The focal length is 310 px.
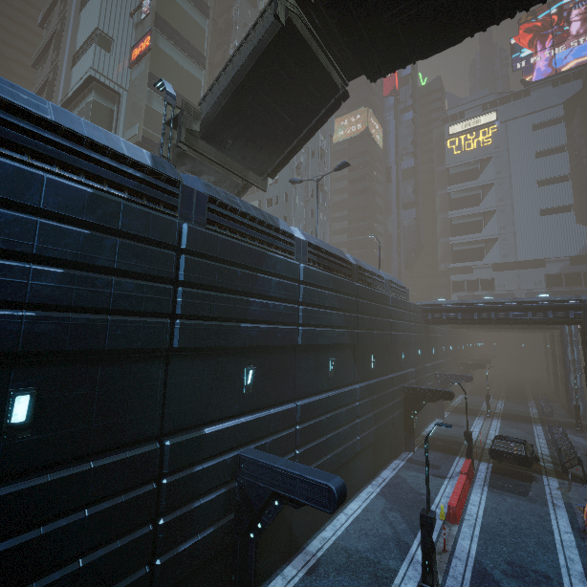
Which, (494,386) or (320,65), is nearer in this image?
(320,65)

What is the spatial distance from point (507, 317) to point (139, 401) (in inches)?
1173

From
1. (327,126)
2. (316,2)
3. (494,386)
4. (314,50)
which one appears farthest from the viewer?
(494,386)

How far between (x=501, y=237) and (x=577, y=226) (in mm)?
11666

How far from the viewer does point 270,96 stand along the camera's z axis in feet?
44.0

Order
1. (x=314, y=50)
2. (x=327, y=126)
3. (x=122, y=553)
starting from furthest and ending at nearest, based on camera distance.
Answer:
(x=327, y=126) > (x=314, y=50) > (x=122, y=553)

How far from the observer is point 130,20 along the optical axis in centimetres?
2813

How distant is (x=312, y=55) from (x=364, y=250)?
5060 cm

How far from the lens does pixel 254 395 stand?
36.5 ft

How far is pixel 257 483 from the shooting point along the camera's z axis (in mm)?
9379

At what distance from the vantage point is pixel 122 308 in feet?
24.2

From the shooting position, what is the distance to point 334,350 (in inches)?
631

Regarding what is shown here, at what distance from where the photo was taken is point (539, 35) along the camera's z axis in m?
61.6

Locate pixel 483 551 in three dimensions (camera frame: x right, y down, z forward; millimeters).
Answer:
(7958, 10777, 12830)

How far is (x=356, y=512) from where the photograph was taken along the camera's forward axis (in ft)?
50.6

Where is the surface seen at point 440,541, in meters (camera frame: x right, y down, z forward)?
(6.40, 10.78, 13.36)

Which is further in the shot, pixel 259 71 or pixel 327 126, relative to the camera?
pixel 327 126

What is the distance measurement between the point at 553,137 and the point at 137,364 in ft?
266

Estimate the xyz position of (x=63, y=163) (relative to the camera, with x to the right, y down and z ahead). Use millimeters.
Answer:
(-5217, -2972, 6996)

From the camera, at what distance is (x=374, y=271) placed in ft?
73.0

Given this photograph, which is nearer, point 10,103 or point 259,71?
point 10,103

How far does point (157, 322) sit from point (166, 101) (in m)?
9.32

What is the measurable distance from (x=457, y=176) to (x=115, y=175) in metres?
77.4
